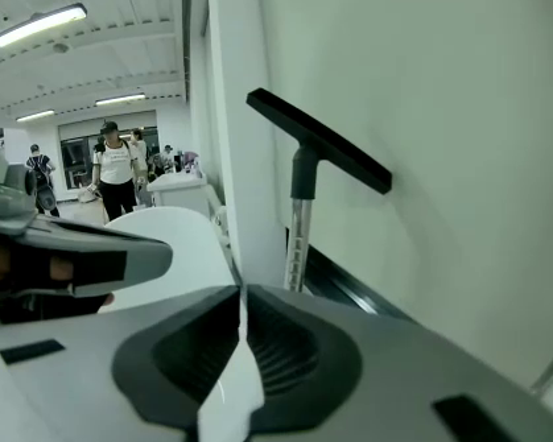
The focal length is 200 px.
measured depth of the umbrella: no umbrella visible
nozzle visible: true
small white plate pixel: not found
